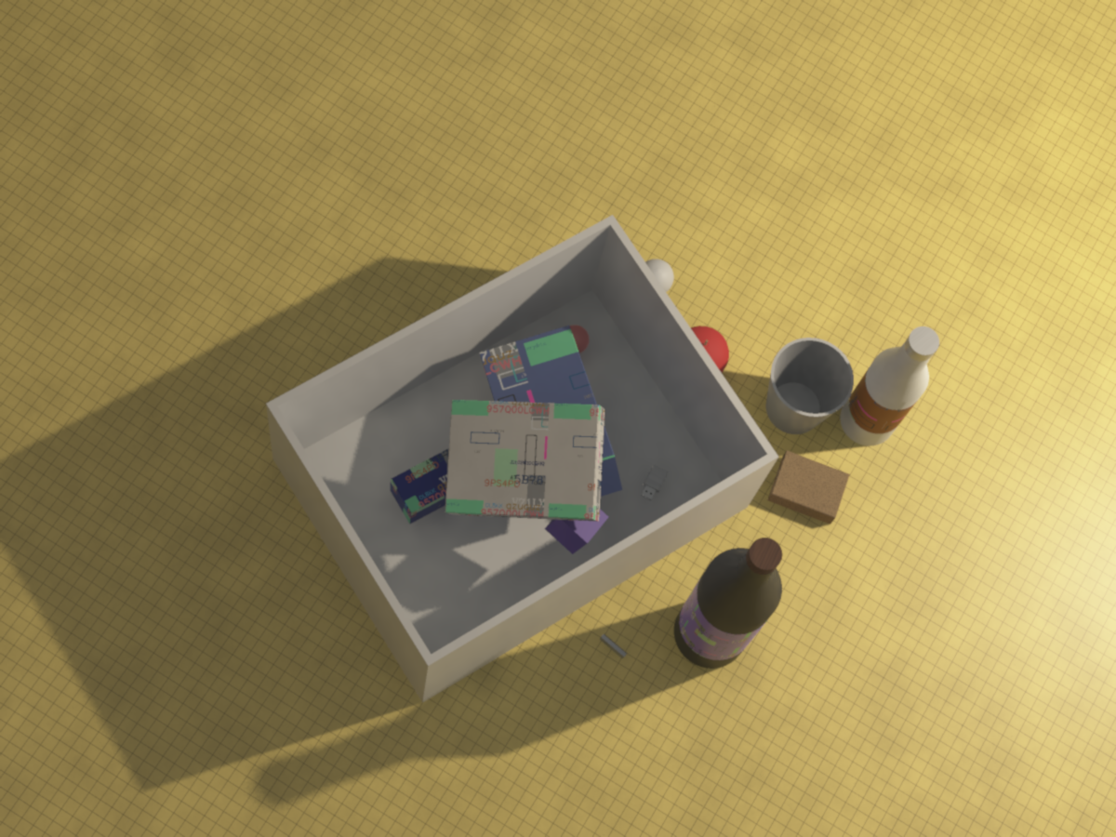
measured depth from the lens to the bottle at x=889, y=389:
2.0 meters
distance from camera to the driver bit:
2.1 meters
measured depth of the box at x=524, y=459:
1.9 meters
